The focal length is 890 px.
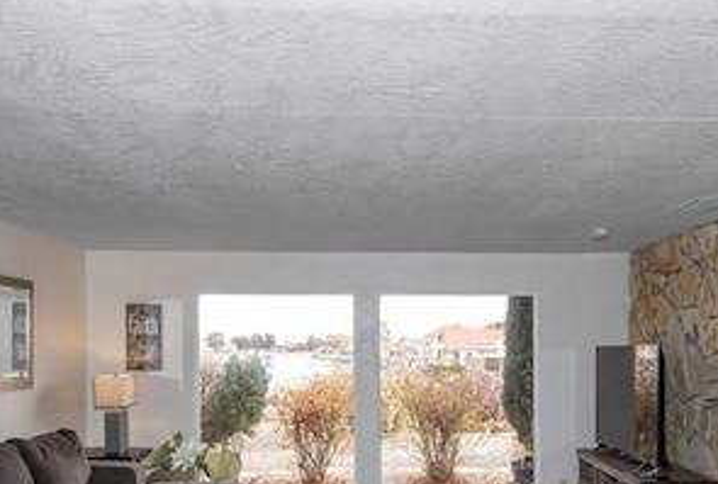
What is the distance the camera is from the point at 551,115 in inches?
125

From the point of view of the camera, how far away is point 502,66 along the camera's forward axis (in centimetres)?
266

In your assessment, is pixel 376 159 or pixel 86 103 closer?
pixel 86 103

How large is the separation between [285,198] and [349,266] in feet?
9.37

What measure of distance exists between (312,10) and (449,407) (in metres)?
5.80

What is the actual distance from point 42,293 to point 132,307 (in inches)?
42.5

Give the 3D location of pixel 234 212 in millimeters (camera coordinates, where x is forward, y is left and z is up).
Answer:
(5450, 743, 164)

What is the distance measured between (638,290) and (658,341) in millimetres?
694

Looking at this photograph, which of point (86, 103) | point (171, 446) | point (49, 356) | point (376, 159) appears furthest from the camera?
point (49, 356)

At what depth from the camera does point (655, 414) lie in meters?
5.53

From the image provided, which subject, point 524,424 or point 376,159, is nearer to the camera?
point 376,159

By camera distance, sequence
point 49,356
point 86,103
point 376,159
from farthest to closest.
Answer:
point 49,356, point 376,159, point 86,103

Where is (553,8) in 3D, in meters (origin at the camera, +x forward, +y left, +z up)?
(2.20, -0.48, 0.56)

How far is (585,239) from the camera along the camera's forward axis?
21.6 feet

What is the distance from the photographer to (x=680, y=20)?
2.27 metres

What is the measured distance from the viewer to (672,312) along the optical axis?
254 inches

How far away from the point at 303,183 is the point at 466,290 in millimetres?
3464

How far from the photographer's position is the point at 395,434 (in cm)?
759

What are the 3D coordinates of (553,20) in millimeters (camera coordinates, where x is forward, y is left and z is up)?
(2279, -494, 552)

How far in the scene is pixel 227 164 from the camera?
13.4 ft

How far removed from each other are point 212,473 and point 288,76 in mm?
1738

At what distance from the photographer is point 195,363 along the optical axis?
25.4ft

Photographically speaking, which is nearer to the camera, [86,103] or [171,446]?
[86,103]
